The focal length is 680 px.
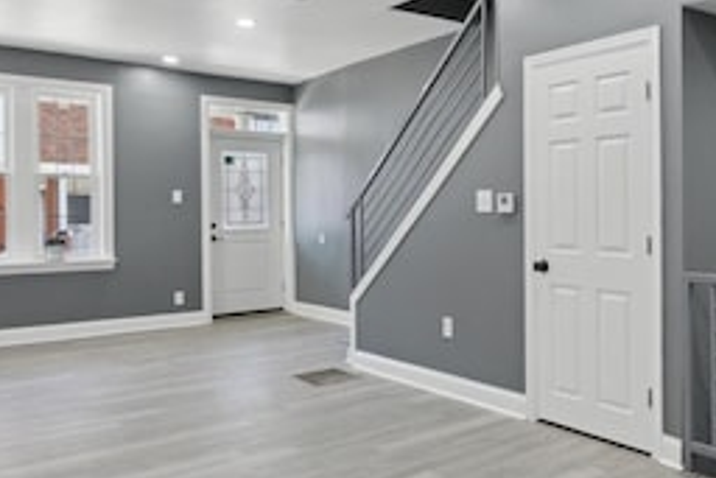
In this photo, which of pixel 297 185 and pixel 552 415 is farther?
pixel 297 185

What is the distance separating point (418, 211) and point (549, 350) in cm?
151

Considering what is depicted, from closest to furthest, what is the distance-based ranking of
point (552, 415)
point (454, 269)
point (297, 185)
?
point (552, 415) → point (454, 269) → point (297, 185)

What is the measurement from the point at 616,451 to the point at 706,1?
7.56 ft

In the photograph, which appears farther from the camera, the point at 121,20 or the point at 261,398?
the point at 121,20

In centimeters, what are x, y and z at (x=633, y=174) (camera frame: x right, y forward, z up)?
(145, 329, 33)

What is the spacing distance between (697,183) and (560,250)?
34.2 inches

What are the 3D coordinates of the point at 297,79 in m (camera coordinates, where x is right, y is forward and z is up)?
(-0.62, 8.43, 1.95)

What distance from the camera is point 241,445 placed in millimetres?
3841

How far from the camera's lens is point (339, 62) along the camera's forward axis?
7476 millimetres

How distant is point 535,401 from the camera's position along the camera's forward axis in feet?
12.9

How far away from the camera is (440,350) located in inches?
185

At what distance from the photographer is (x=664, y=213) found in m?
3.17

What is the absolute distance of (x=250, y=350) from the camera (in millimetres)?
6461

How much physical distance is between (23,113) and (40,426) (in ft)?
12.7

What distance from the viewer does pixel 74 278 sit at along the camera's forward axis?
7.48 metres

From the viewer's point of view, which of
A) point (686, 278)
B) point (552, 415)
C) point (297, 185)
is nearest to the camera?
point (686, 278)

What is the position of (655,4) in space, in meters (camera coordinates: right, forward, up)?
(1.51, 3.14, 1.18)

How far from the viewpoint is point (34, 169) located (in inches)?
288

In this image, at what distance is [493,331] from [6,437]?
111 inches

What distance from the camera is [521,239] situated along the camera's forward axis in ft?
13.2

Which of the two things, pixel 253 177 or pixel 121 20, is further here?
pixel 253 177

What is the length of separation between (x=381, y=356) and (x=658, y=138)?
2.88 metres
